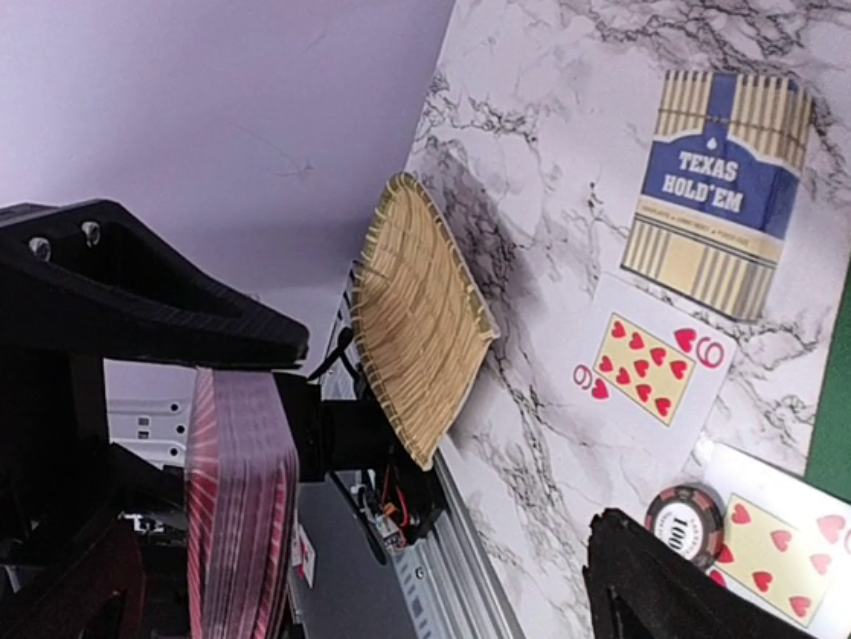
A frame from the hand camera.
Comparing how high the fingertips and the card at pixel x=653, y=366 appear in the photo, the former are lower.
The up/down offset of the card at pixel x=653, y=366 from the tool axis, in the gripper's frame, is 3.5 centimeters down.
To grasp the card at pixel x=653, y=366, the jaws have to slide right.
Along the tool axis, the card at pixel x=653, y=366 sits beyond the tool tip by 10.9 centimeters.
